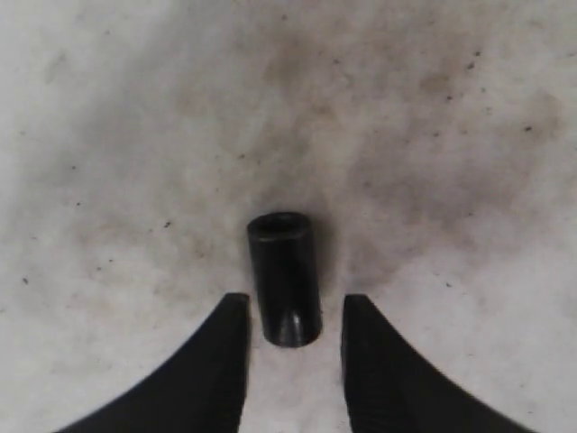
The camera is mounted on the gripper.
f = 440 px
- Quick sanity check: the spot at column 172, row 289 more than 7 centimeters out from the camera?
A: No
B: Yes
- B
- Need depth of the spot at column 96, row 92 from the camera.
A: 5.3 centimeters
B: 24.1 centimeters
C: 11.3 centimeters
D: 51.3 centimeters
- C
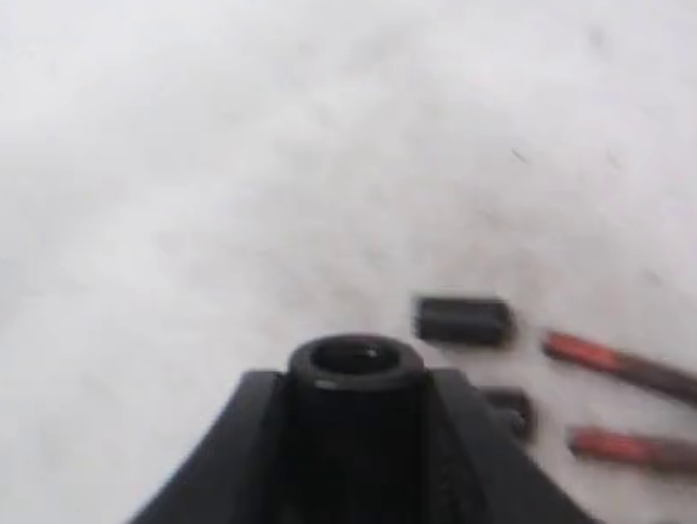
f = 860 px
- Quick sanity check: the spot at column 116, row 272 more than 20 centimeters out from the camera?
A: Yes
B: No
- A
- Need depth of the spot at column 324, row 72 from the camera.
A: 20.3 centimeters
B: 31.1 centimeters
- B
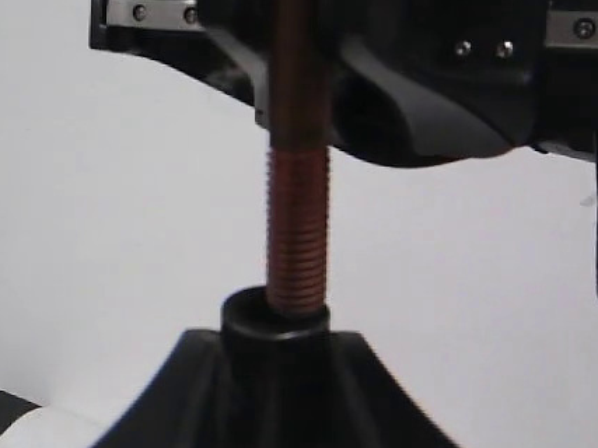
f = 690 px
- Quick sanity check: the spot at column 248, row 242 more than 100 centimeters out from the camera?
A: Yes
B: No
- B
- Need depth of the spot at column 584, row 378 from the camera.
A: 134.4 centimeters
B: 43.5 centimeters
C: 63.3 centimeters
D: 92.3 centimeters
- C
